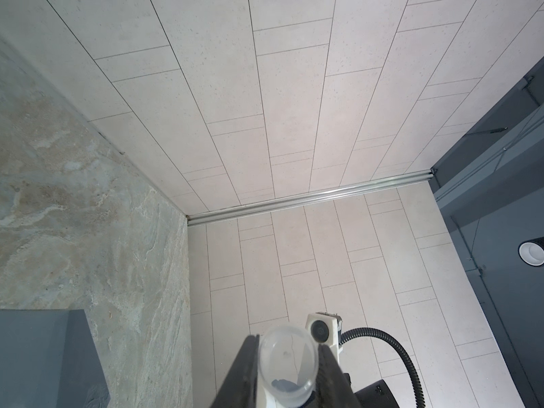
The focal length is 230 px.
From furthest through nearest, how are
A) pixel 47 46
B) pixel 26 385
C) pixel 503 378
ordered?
pixel 503 378 → pixel 47 46 → pixel 26 385

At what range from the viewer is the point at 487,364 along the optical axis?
0.648 meters

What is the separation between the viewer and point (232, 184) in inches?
29.65

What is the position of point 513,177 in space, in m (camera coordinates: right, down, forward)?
(2.418, -0.244, 2.204)

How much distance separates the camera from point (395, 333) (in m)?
0.699

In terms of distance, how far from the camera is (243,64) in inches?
16.67

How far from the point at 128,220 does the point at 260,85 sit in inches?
14.96

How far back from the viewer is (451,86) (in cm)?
53.0

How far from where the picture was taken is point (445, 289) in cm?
73.9

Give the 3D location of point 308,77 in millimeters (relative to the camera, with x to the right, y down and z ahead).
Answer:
(73, -232, 462)

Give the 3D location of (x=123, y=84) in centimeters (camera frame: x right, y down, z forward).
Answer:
(-25.9, -19.5, 42.3)

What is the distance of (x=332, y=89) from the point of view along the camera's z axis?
497 millimetres

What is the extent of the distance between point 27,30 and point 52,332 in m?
0.380

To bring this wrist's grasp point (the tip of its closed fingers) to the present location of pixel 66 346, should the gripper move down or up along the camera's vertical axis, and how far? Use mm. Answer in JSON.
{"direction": "down", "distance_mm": 121}

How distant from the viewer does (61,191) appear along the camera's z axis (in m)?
0.356

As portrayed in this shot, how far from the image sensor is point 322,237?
83.8 centimetres

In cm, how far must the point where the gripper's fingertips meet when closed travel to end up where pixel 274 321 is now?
71.9

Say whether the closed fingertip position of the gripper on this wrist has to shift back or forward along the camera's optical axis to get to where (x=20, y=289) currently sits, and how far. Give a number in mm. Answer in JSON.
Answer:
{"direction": "forward", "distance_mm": 181}

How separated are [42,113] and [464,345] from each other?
113.5cm

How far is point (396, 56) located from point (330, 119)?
17.0cm

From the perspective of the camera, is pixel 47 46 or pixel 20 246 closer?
pixel 20 246

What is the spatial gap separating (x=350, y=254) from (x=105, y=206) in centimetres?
72.1

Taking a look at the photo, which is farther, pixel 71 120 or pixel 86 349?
pixel 71 120

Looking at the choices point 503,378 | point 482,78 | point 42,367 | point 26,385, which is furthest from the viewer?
point 503,378

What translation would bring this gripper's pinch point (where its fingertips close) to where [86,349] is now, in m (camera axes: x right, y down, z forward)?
(-0.250, 0.126, 0.213)

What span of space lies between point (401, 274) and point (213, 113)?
0.759 metres

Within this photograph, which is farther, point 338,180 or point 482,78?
point 338,180
